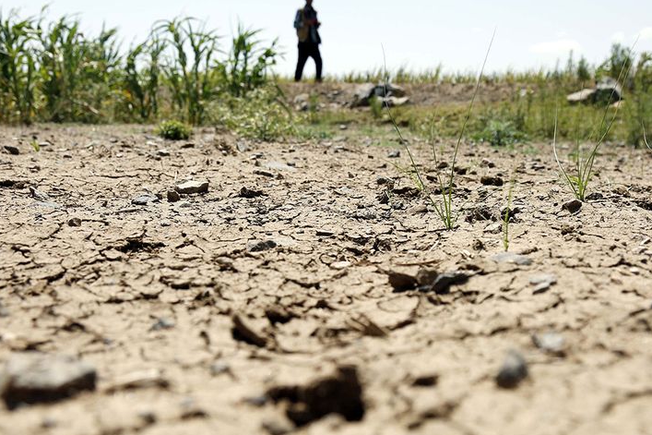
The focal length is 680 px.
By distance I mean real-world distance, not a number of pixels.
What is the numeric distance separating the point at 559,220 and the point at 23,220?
2352 mm

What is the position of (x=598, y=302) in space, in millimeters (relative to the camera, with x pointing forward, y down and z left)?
(1938, 248, -803)

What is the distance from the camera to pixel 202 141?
587 centimetres

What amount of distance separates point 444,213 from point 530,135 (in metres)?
4.97

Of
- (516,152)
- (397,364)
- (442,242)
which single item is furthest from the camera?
(516,152)

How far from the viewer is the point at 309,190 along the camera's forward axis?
3.87 metres

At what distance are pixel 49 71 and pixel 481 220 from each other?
608 cm

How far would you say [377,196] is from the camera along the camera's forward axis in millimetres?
3699

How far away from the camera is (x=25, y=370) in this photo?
1.58 meters

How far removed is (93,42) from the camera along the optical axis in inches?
313

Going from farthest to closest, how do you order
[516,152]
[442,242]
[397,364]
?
1. [516,152]
2. [442,242]
3. [397,364]

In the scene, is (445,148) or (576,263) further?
(445,148)

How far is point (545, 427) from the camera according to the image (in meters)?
1.35

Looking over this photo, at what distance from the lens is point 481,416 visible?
141cm

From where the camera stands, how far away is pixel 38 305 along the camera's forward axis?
85.6 inches

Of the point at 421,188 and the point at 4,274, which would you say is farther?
the point at 421,188

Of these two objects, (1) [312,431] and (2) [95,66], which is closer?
(1) [312,431]

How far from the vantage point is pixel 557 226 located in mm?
2861

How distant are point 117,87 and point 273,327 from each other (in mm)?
6959

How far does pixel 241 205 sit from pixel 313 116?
6514 mm

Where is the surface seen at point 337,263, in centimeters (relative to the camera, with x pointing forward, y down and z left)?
(255, 17, -5)

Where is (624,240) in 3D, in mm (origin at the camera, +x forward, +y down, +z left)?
(2630, 90, -1189)

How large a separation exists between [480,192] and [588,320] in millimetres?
1989
